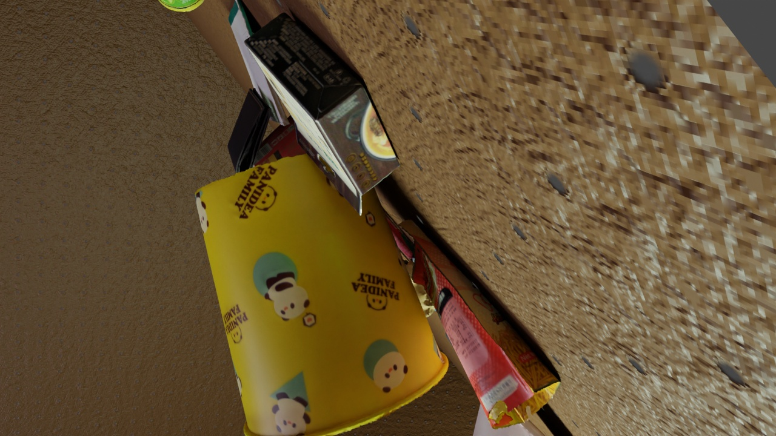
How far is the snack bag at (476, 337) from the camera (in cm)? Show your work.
Edges: (392, 230), (545, 405)
Physical size ≈ 23.4 cm
Size in pixels = sqrt((545 - 392)^2 + (405 - 230)^2) = 232 px
Focal length ≈ 560 px
Depth = focal length * physical size / size in pixels = 560 * 23.4 / 232 = 56.5 cm
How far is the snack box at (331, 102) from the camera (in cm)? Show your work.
Edges: (261, 27), (362, 211)
Physical size ≈ 16.9 cm
Size in pixels = sqrt((362 - 261)^2 + (211 - 27)^2) = 210 px
Depth = focal length * physical size / size in pixels = 560 * 16.9 / 210 = 45.1 cm
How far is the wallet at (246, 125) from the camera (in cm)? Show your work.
Edges: (261, 98), (234, 171)
Physical size ≈ 10.1 cm
Size in pixels = sqrt((261 - 234)^2 + (171 - 98)^2) = 78 px
Depth = focal length * physical size / size in pixels = 560 * 10.1 / 78 = 72.5 cm
